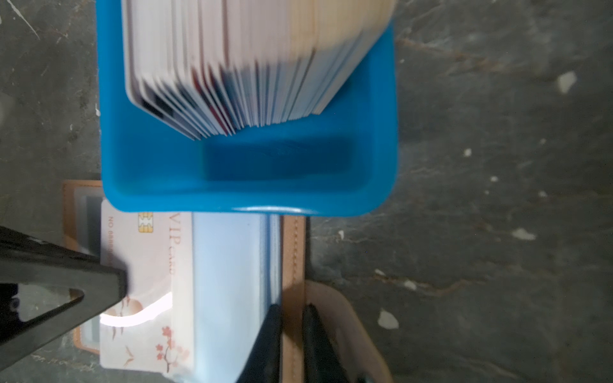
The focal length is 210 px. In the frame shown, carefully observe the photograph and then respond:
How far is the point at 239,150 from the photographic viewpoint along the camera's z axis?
4.09 inches

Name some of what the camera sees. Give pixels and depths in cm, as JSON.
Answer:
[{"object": "stacked credit cards", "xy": [232, 66], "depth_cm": 5.1}]

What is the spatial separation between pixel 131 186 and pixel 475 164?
12.5cm

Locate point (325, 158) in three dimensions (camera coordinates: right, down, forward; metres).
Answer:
(0.013, -0.014, 0.093)

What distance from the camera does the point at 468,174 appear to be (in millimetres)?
79

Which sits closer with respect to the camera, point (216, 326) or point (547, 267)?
point (547, 267)

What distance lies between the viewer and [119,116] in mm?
76

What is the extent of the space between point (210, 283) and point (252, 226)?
3.6 cm

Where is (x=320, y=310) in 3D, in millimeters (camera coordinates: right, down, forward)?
(11, 49, 95)

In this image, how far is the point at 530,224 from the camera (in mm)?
74

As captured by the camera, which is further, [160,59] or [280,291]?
[280,291]

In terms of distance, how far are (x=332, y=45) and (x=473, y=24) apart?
7.0 centimetres

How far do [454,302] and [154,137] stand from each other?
0.431ft

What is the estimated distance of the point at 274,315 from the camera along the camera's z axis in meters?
0.084

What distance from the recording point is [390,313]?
0.089m

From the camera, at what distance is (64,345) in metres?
0.159

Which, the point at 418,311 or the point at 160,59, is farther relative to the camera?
the point at 418,311

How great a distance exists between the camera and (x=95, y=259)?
126 millimetres
